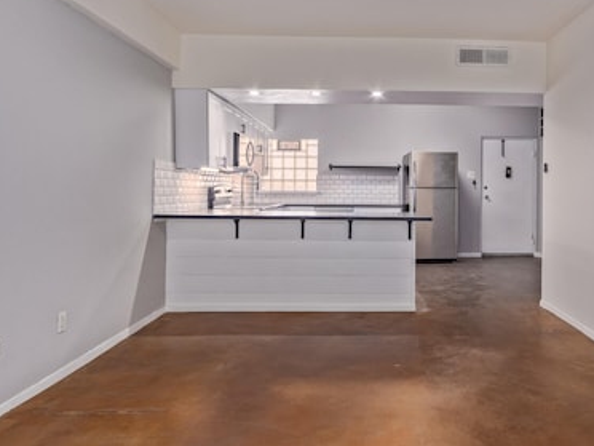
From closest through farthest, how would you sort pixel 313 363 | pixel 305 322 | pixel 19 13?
pixel 19 13
pixel 313 363
pixel 305 322

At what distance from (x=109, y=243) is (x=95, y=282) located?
28 centimetres

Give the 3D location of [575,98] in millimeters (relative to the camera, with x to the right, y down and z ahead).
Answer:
(2315, -1033, 3227)

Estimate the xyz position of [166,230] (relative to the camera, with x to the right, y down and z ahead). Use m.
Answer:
(-1.13, 0.05, 4.32)

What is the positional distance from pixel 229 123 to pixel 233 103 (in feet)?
1.29

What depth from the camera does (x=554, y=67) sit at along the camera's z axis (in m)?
3.56

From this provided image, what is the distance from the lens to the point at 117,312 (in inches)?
142

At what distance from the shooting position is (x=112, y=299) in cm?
352

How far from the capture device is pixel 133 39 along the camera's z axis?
3.39 metres

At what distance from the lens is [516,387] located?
8.02 feet

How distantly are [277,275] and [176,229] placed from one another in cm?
100

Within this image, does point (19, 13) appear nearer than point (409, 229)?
Yes

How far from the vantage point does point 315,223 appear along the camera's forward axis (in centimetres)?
416

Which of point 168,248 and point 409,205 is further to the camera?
point 409,205

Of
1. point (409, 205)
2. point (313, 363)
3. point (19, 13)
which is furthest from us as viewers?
point (409, 205)

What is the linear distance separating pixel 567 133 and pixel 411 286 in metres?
1.98

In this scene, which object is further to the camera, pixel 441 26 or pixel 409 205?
pixel 409 205

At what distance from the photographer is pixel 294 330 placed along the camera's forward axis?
12.2ft

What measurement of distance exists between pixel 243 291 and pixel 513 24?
11.1ft

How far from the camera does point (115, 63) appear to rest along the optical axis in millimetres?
3330

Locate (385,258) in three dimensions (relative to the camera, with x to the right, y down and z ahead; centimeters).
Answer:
(86, 33, 409)

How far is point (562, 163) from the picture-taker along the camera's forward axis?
3.51 m

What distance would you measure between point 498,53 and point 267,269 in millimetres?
2975
